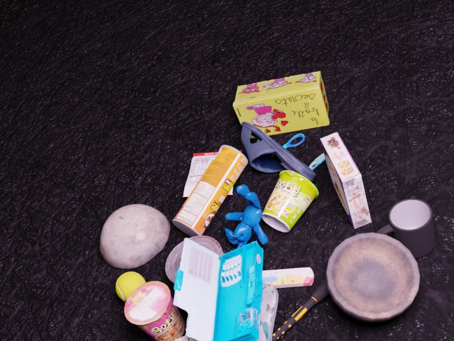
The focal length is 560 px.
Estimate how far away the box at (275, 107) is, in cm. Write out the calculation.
Edges: (236, 114), (327, 97)
True span ≈ 23.2 cm
Span in pixels = sqrt((327 - 236)^2 + (114 - 97)^2) = 93 px
Distance from the camera = focal length * true span / span in pixels = 560 * 23.2 / 93 = 139.7 cm
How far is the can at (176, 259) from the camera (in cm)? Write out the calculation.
Edges: (165, 271), (218, 241)
True span ≈ 13.2 cm
Span in pixels = sqrt((218 - 165)^2 + (271 - 241)^2) = 61 px
Distance from the camera = focal length * true span / span in pixels = 560 * 13.2 / 61 = 121.2 cm
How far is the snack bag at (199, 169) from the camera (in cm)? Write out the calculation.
Edges: (215, 151), (183, 197)
True span ≈ 13.9 cm
Span in pixels = sqrt((215 - 183)^2 + (197 - 151)^2) = 56 px
Distance from the camera = focal length * true span / span in pixels = 560 * 13.9 / 56 = 139.0 cm
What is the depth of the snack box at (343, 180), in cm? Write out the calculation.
Edges: (329, 134), (365, 225)
True span ≈ 20.1 cm
Span in pixels = sqrt((365 - 329)^2 + (225 - 134)^2) = 98 px
Distance from the camera = focal length * true span / span in pixels = 560 * 20.1 / 98 = 114.9 cm
